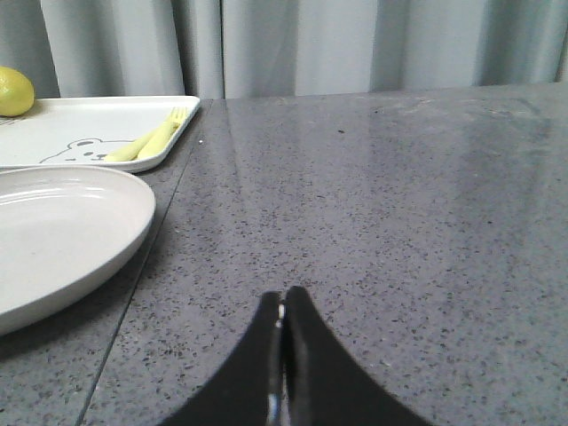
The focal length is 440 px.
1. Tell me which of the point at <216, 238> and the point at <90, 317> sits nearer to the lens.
point at <90, 317>
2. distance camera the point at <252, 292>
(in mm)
257
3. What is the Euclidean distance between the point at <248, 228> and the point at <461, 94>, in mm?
485
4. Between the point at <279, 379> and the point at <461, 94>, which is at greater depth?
point at <461, 94>
